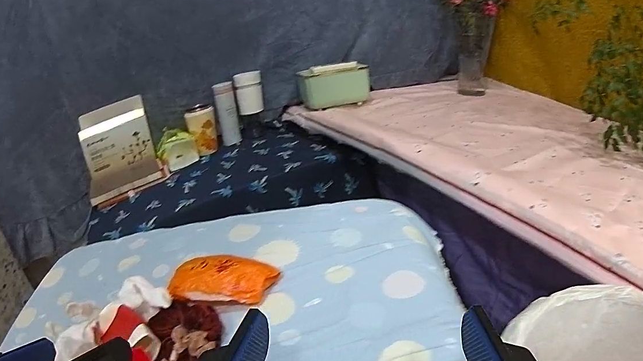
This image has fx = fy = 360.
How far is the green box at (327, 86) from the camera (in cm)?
101.4
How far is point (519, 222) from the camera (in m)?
0.456
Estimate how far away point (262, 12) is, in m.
0.885
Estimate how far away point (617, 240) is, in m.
0.372
